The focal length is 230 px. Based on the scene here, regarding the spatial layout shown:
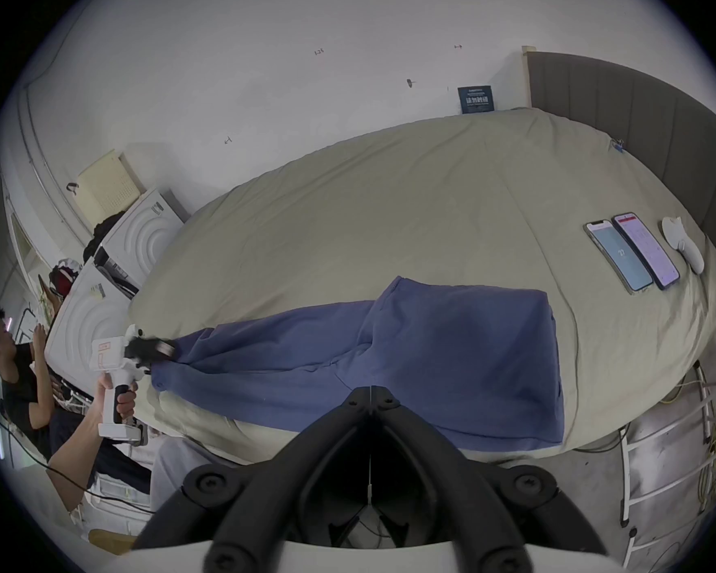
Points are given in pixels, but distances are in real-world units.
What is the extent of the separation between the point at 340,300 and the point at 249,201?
0.719 m

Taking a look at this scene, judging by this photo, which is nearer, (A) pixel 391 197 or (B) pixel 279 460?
(B) pixel 279 460

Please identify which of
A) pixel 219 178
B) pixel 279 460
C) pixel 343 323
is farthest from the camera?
pixel 219 178

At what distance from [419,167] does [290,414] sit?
22.06 inches

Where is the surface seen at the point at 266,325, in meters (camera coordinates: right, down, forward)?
(-0.134, 0.056, 0.317)

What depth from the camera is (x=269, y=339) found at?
0.313 metres

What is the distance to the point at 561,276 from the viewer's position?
0.746 feet

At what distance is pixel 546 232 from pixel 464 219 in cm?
14.0

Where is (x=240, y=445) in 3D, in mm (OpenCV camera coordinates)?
(-181, 237, 266)

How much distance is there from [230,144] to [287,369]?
1.337 metres

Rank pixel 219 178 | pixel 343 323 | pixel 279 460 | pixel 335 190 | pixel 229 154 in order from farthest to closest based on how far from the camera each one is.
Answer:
pixel 219 178
pixel 229 154
pixel 335 190
pixel 343 323
pixel 279 460

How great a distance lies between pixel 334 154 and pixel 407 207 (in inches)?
22.98

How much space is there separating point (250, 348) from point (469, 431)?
0.302m

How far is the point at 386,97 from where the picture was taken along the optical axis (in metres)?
0.850

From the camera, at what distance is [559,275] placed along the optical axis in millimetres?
229

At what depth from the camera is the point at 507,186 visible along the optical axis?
36.0 cm

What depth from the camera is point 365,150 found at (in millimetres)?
704

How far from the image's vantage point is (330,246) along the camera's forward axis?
413 millimetres

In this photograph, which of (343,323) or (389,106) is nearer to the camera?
(343,323)

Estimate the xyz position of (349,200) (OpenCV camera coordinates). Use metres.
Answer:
(-0.021, -0.193, 0.497)

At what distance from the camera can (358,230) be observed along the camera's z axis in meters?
0.414

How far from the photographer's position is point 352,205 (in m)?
0.477

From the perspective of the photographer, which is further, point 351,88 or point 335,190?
point 351,88
